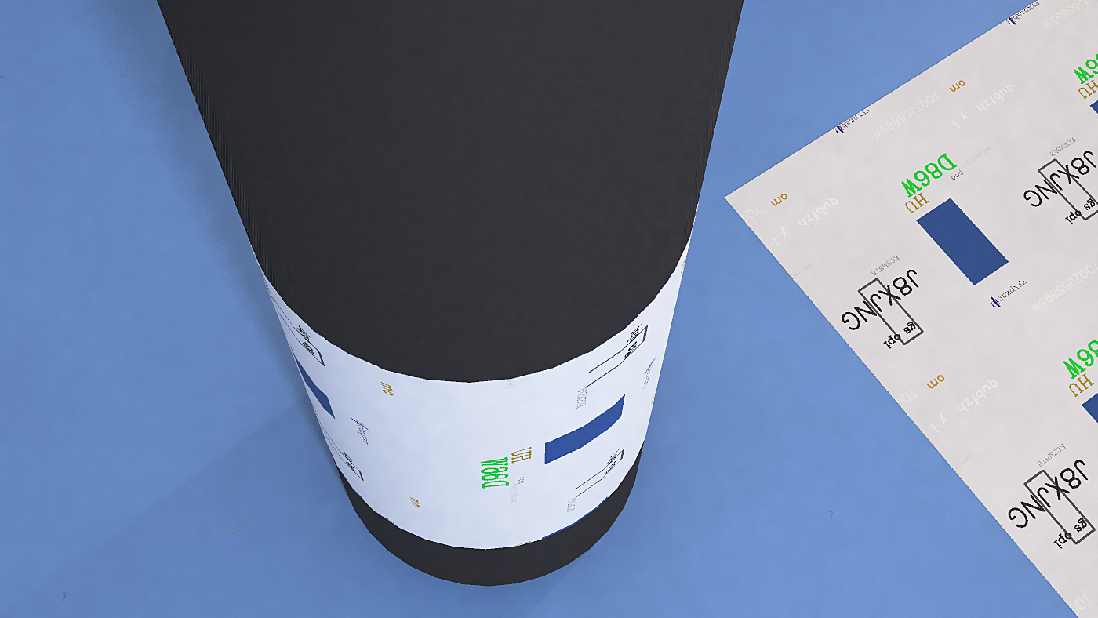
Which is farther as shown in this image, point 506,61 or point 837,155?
point 837,155

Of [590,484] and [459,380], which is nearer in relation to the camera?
[459,380]

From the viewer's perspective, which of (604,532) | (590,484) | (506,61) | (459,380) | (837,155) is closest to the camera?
(506,61)

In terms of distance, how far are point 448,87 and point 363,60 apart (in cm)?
1.1

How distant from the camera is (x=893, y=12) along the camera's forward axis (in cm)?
48.3

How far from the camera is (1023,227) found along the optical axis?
450 millimetres

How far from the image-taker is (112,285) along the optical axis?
1.436ft

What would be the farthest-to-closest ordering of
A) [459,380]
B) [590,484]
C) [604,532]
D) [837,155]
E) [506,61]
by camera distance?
[837,155] → [604,532] → [590,484] → [459,380] → [506,61]

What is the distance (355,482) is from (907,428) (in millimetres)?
165

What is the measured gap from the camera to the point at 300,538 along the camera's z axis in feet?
1.33

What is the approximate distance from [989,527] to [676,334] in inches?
4.13

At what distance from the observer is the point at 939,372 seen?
1.409ft

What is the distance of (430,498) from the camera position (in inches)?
12.99

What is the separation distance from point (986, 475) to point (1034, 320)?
0.05 metres

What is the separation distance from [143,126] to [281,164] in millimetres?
276

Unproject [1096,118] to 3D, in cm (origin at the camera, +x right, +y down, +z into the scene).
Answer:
(17.6, -6.2, 46.6)

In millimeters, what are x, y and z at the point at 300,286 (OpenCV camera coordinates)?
(-42, -4, 246)

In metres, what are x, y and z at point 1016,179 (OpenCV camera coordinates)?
(0.147, -0.041, 0.457)

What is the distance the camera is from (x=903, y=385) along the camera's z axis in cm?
42.7

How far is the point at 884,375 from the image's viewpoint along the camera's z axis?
42.9 cm

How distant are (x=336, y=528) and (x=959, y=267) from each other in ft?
0.67

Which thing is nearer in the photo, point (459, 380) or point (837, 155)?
point (459, 380)

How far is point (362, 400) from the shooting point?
0.28 metres
